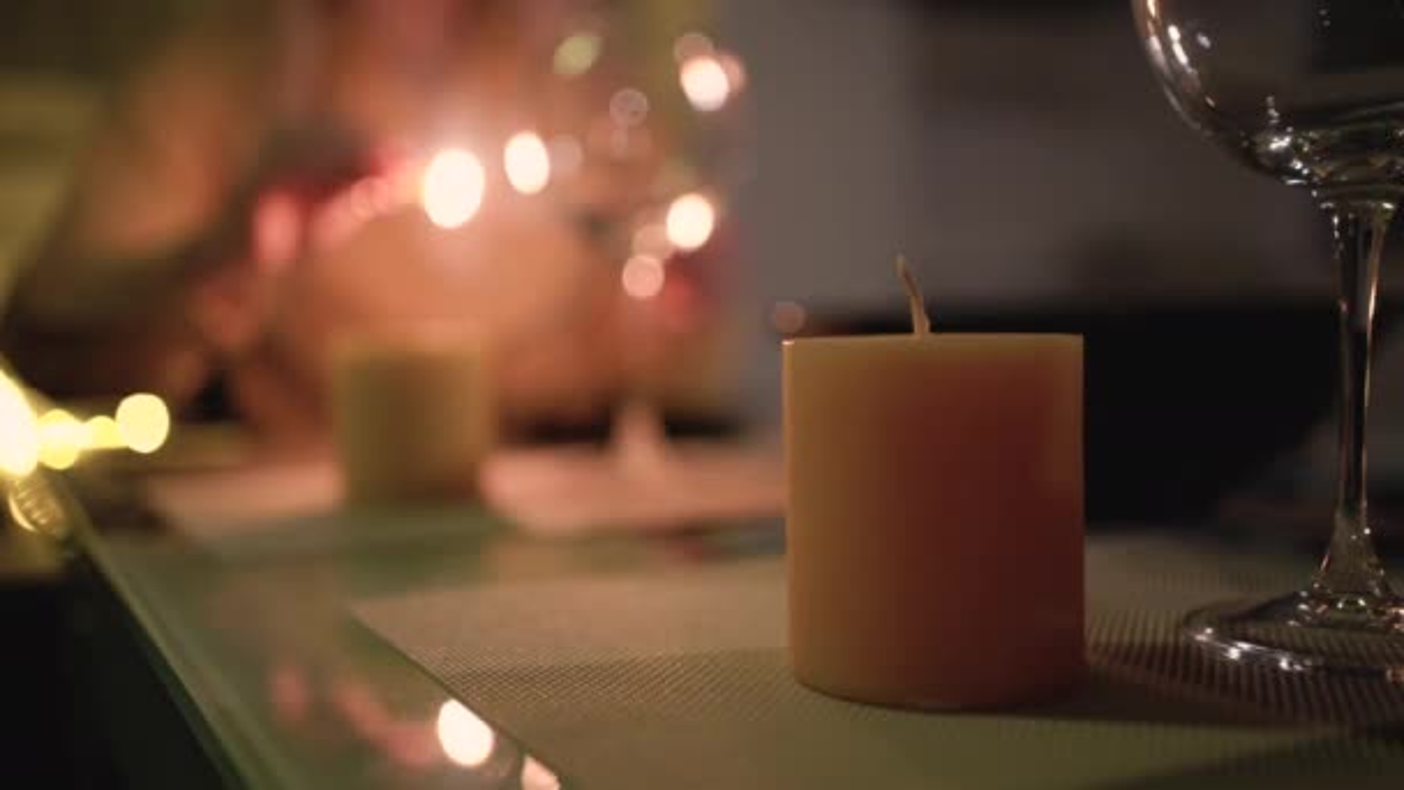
The wine glass stem at 1356,352: how long? (Unit: m) A rough figure will do.
Answer: 0.09
